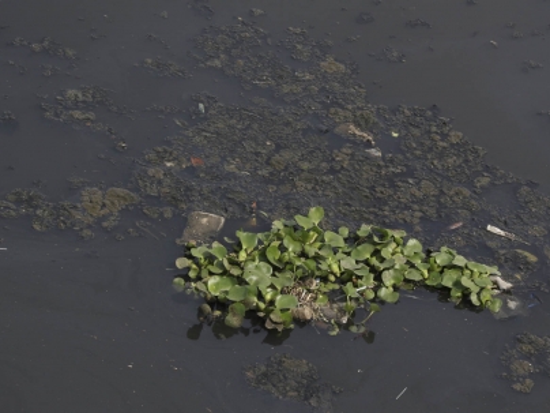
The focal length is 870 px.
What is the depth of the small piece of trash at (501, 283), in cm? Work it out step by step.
Endpoints: (490, 277), (510, 290)
Physical span ~ 9.9 cm
Apparent span = sqrt((510 - 490)**2 + (290 - 277)**2) = 24 px
Depth = focal length * physical span / apparent span = 870 * 9.9 / 24 = 358.9 cm
